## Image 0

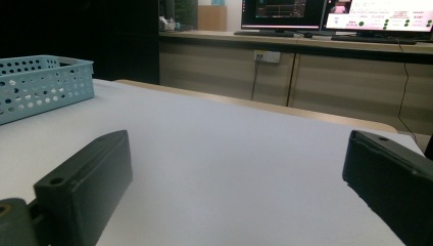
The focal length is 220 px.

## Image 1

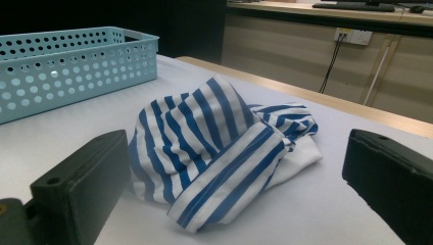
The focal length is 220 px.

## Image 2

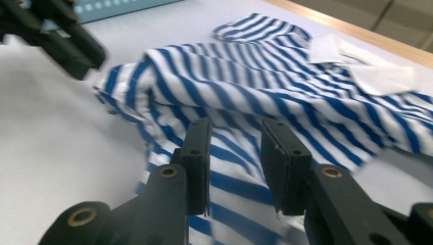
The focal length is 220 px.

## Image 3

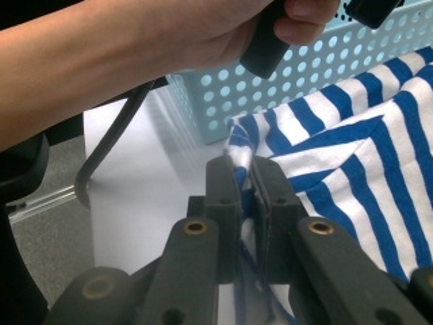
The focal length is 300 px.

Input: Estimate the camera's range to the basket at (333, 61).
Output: 272 mm or so.
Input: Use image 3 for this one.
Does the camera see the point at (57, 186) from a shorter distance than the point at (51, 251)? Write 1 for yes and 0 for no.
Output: 0
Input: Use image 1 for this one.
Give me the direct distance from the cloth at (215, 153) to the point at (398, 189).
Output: The distance is about 154 mm.
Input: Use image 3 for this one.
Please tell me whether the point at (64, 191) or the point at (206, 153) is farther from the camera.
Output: The point at (64, 191).
